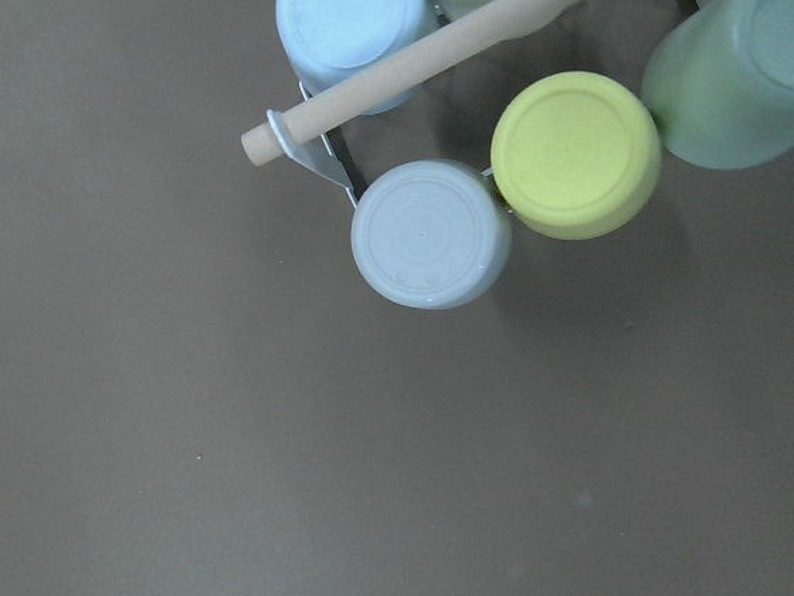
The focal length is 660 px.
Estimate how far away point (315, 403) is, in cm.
43.4
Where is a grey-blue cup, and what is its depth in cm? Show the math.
Position in the image: (431, 234)
Edge pixels: (350, 234), (511, 234)
Apparent size = 511 - 350 = 161 px
Actual size ~ 6.4 cm
Depth = focal length * actual size / apparent size = 660 * 6.4 / 161 = 26.2 cm
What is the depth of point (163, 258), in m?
0.443
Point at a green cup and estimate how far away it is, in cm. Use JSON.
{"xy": [725, 78], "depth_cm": 24.1}
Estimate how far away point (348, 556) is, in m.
0.439
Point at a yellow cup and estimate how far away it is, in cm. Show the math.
Position in the image: (577, 156)
Edge pixels: (522, 91), (630, 220)
Apparent size = sqrt((630 - 522)**2 + (220 - 91)**2) = 168 px
Actual size ~ 6.6 cm
Depth = focal length * actual size / apparent size = 660 * 6.6 / 168 = 25.9 cm
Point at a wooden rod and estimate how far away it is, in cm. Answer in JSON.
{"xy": [454, 53], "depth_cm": 23.5}
